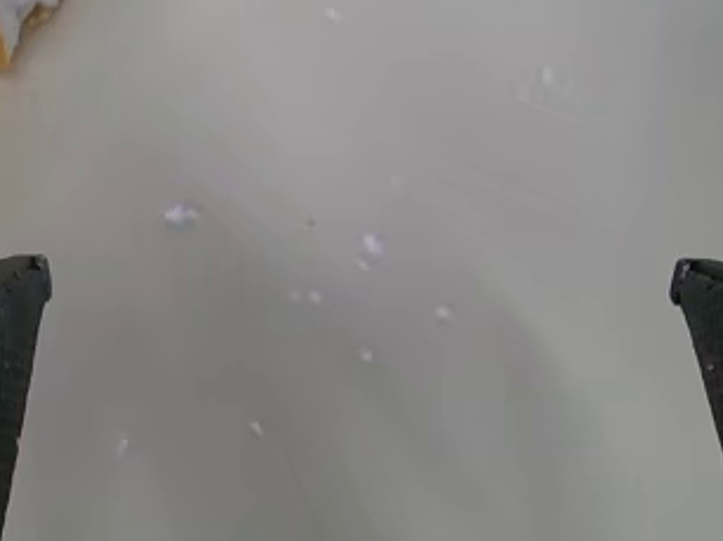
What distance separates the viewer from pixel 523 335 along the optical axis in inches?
7.18

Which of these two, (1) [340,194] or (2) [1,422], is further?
(1) [340,194]

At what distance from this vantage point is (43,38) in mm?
198

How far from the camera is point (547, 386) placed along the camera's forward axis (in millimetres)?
178

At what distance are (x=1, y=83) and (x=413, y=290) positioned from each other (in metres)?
0.098

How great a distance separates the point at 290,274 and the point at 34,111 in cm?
6.5

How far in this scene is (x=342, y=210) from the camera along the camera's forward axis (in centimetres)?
18.9

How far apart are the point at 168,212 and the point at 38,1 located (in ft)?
0.194

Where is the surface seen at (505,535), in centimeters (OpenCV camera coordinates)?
(2.5, 4.6, 16.8)

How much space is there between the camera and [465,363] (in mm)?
179

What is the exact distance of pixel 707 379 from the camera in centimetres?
10.1

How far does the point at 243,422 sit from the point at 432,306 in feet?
0.140

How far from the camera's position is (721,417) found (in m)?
0.098

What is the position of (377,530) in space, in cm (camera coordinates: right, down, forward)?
(0.3, 4.6, 16.7)

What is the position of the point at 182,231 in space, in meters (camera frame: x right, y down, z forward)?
(-0.036, -0.008, 0.184)

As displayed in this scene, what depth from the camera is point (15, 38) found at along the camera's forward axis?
0.190m

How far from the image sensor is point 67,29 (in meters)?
0.199

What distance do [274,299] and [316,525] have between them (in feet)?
0.140

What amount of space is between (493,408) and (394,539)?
0.099ft
